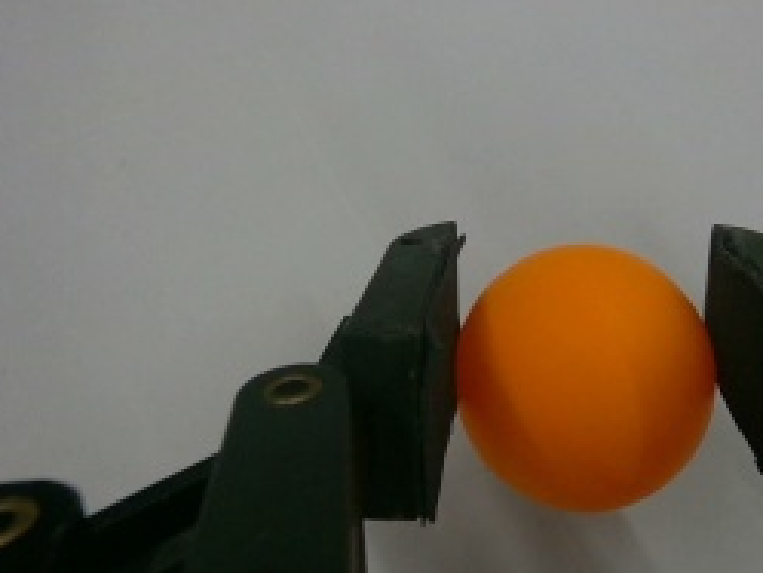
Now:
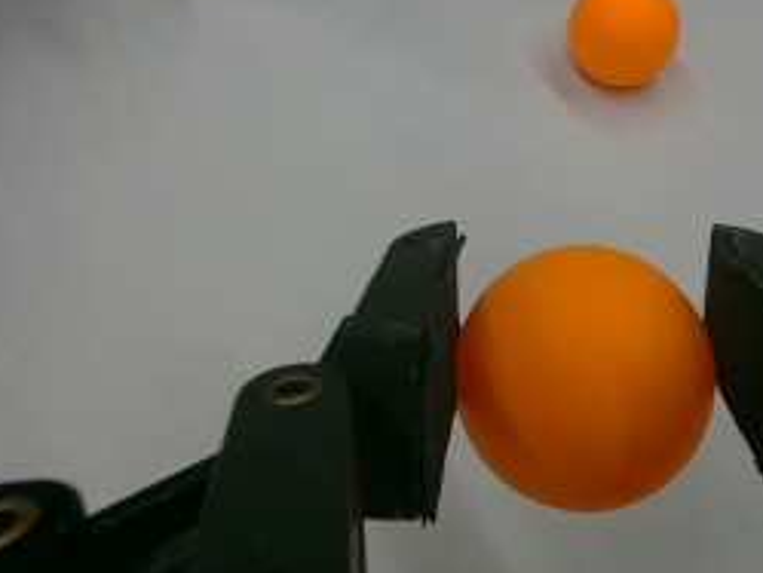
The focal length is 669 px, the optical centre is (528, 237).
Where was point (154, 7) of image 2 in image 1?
out of view
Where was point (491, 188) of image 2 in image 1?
out of view
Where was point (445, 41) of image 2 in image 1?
out of view
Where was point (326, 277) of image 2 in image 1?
[375, 73]
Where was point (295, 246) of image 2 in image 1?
[341, 44]
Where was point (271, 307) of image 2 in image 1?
[320, 101]
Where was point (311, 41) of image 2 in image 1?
out of view
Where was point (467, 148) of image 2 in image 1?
out of view
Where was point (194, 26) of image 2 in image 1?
out of view
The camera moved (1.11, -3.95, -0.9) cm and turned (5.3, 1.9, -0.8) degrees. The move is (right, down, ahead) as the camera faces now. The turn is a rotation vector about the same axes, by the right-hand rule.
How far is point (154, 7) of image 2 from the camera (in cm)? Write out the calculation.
Same point in image 1: out of view, so can't triangulate
Depth ≈ 24.0 cm
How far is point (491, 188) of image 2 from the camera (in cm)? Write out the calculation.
Same point in image 1: out of view, so can't triangulate
Depth ≈ 21.6 cm
